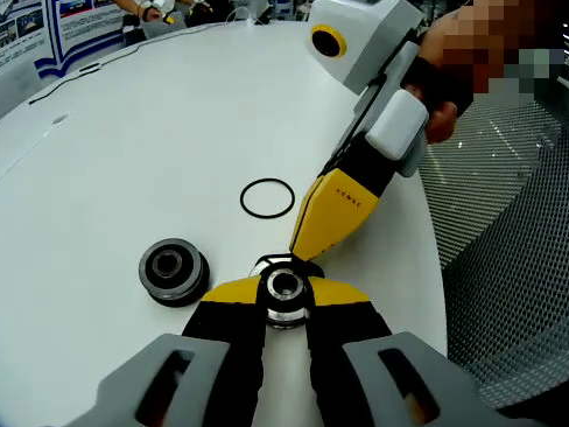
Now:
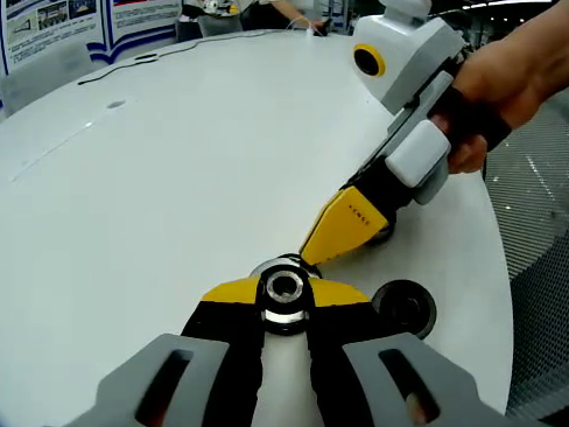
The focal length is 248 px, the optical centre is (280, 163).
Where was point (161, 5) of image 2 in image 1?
[107, 11]
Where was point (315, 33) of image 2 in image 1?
[256, 22]
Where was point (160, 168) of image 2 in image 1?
[93, 171]
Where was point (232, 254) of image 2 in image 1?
[145, 238]
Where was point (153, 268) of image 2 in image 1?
[86, 257]
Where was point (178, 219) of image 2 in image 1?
[105, 213]
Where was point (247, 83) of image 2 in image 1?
[178, 80]
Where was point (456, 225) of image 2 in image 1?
hidden
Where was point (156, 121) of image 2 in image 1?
[94, 129]
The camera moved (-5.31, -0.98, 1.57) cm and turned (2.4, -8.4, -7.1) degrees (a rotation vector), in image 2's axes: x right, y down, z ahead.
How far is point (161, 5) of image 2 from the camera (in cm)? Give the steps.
Same point in image 1: (107, 11)
Lens distortion: too large to triangulate
Estimated depth ≈ 197.3 cm
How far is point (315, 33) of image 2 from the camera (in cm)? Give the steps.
Same point in image 1: (256, 22)
Lens distortion: too large to triangulate
Estimated depth ≈ 128.4 cm
